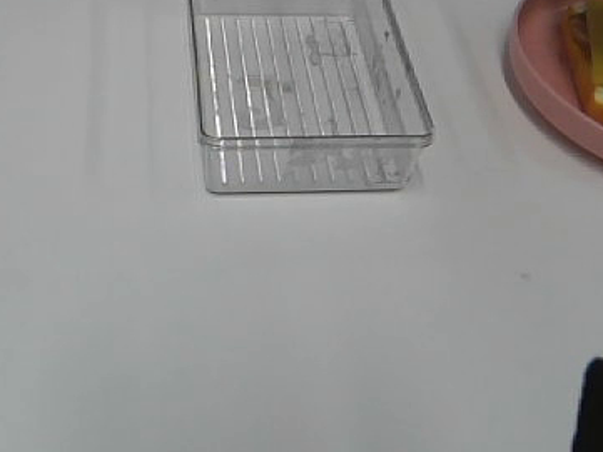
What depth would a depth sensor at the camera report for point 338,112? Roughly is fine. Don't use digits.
five hundred thirty-seven millimetres
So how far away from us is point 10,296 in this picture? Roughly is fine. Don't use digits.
four hundred eighteen millimetres
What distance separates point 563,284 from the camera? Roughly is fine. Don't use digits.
four hundred seventy-one millimetres
